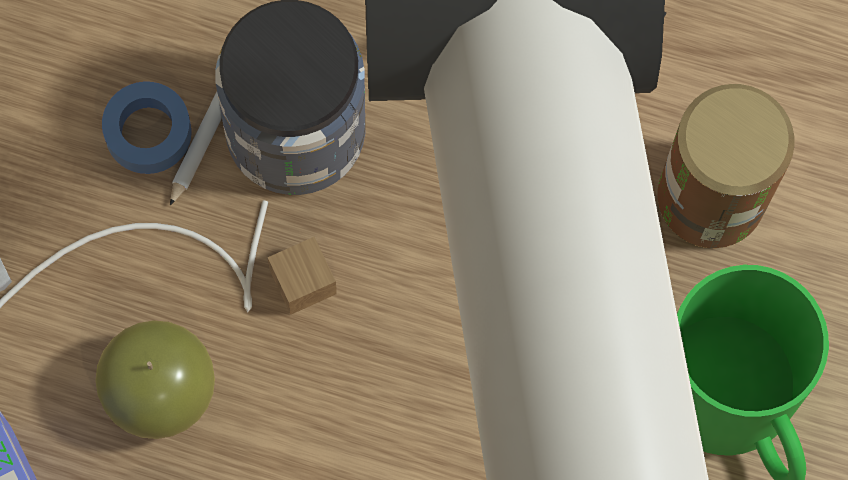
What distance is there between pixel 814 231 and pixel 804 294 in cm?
13.7

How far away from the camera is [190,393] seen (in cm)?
150.1

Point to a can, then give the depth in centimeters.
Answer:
(725,165), 147.1 centimeters

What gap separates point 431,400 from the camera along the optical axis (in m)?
1.558

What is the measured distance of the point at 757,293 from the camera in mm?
1508

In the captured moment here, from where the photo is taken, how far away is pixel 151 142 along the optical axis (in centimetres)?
159.7

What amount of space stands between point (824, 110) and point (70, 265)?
1.541 feet

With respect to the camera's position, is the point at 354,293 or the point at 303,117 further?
the point at 354,293

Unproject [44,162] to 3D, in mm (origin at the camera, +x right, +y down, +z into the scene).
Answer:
(-231, -47, 1593)

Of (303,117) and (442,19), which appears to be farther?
(303,117)

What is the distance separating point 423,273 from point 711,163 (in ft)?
0.668

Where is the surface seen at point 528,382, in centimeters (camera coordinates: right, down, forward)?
(3.9, 5.3, 97.2)

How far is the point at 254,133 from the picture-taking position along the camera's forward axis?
1489mm

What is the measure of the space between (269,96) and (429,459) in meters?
0.240

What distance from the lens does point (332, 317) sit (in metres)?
1.570

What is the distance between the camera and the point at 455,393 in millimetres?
1559

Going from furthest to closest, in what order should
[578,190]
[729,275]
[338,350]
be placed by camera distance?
[338,350], [729,275], [578,190]

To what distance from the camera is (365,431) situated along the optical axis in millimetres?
1552
